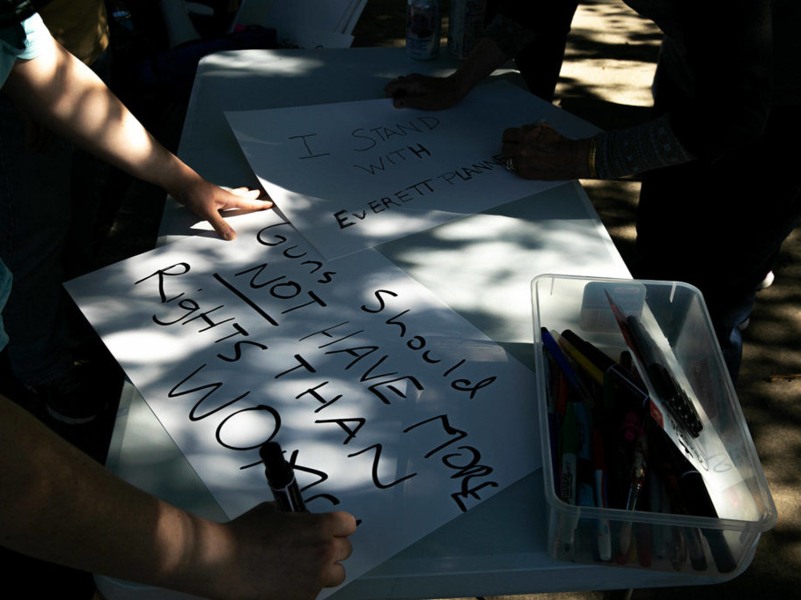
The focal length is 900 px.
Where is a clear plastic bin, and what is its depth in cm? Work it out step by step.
Pixel: (701, 450)
Endpoints: (599, 280), (691, 572)
Apparent size = √((691 − 599)² + (572 − 280)²) = 306 px
True size ≈ 31.3 cm
Distance from the camera = focal length × true size / apparent size = 900 × 31.3 / 306 = 92.1 cm
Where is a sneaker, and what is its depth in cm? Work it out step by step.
Pixel: (71, 398)
Endpoints: (33, 386), (102, 409)
Apparent size = √((102 − 33)² + (409 − 386)²) = 73 px
True size ≈ 15.5 cm
Distance from the camera = focal length × true size / apparent size = 900 × 15.5 / 73 = 191.1 cm
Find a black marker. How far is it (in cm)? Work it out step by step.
Pixel: (281, 479)
Endpoints: (266, 442), (295, 510)
Apparent size = √((295 − 266)² + (510 − 442)²) = 74 px
True size ≈ 7.1 cm
Distance from the camera = focal length × true size / apparent size = 900 × 7.1 / 74 = 86.4 cm
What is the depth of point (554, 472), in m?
0.903
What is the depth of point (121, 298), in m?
1.142
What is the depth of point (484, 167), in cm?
138.3
